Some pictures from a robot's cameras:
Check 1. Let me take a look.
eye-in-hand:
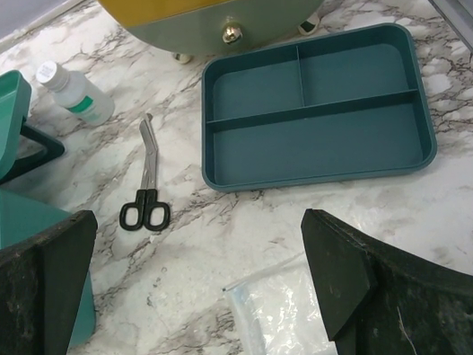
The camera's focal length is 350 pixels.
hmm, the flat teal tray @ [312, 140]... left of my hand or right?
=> right
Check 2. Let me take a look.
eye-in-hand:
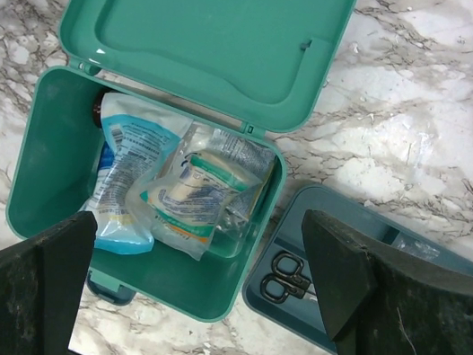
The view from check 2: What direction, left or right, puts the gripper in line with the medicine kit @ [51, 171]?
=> left
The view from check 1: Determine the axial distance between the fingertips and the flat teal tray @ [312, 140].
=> about 0.176 m
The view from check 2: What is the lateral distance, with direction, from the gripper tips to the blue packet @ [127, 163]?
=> left by 0.071 m
